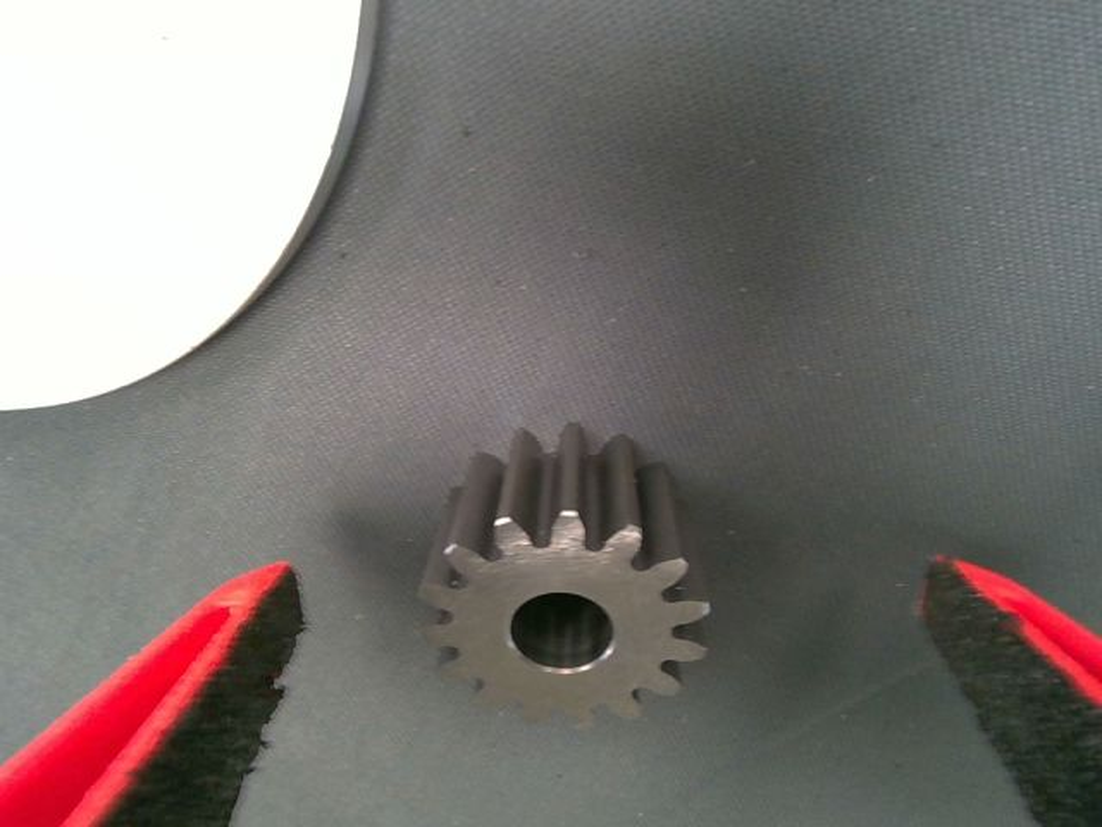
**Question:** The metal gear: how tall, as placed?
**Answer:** 28mm.

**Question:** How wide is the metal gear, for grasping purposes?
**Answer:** 35mm.

